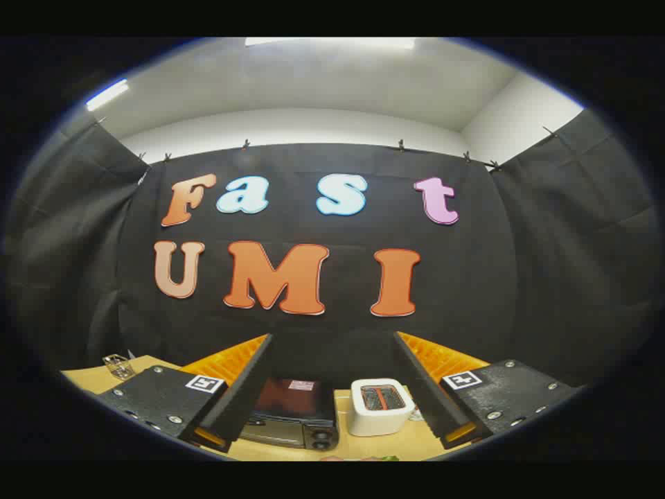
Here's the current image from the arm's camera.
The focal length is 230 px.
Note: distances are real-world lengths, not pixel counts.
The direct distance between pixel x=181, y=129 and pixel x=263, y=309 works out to 1856 millimetres.
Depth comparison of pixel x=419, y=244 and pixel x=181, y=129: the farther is pixel x=181, y=129.
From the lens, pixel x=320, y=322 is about 659 millimetres away.
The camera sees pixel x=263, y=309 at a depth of 672 millimetres.
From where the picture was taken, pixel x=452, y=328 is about 653 millimetres away.
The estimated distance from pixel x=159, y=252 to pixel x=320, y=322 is 721 millimetres.
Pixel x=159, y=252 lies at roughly 736 millimetres from the camera.
